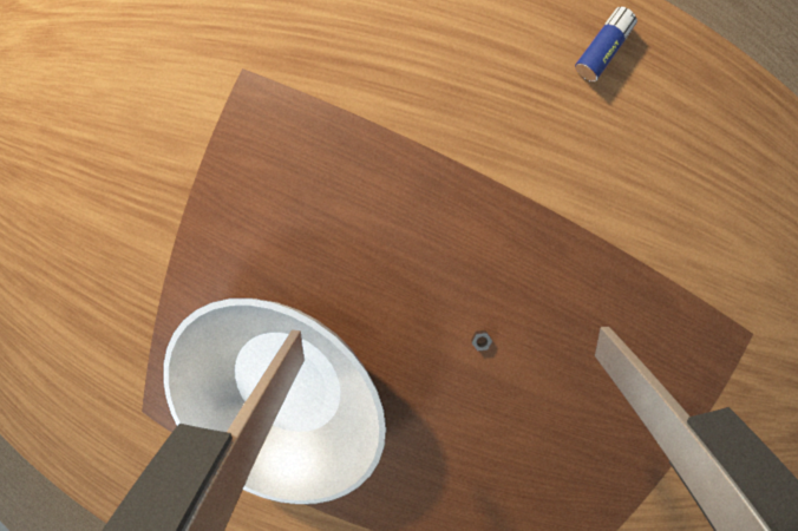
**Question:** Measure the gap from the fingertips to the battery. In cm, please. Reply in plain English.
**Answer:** I'd put it at 17.1 cm.

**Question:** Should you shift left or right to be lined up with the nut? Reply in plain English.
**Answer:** I'm going with right.

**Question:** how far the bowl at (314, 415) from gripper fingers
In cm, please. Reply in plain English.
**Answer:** 13.7 cm, roughly.

